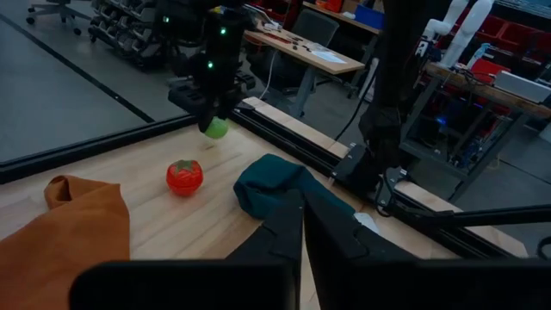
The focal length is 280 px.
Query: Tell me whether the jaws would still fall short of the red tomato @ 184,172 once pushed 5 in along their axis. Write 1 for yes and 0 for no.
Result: 1
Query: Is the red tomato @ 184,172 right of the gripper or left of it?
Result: left
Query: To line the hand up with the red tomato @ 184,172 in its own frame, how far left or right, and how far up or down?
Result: left by 5.8 in, down by 4.1 in
